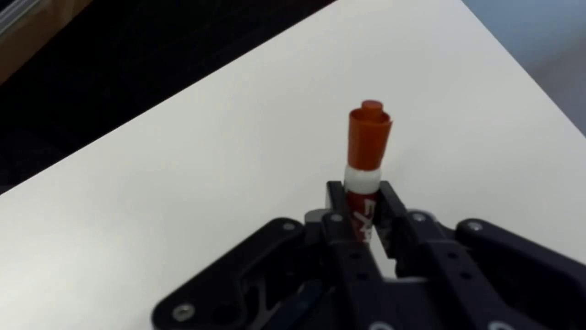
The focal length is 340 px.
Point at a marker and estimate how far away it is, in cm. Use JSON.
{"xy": [369, 129], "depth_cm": 14.0}
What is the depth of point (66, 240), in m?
0.253
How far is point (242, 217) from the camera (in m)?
0.290
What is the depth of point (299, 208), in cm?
30.5
